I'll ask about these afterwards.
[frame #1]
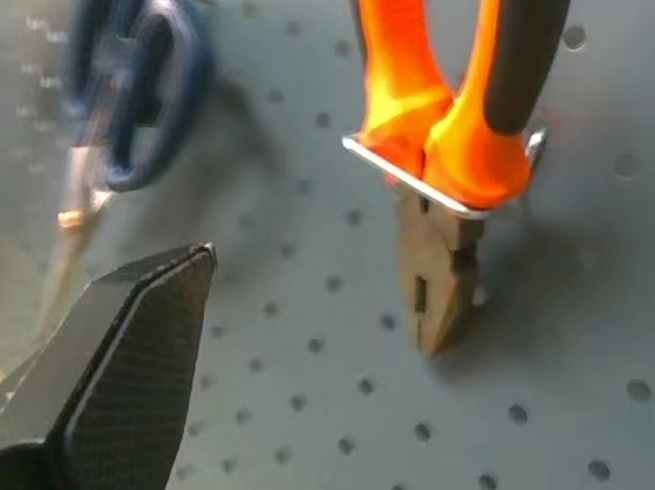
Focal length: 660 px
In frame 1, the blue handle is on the left.
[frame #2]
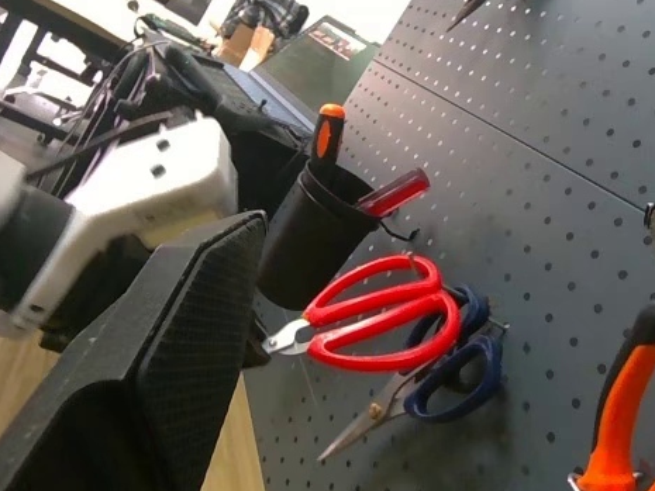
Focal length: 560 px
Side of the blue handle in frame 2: right.
